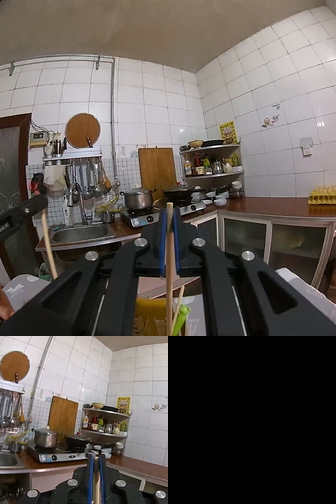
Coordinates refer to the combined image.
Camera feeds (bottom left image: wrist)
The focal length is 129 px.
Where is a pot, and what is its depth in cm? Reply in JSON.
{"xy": [45, 437], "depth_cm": 112.5}
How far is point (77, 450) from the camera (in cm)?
141.8
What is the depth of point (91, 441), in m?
2.068
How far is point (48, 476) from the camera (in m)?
1.018
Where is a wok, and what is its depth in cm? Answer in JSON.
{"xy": [77, 441], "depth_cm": 140.0}
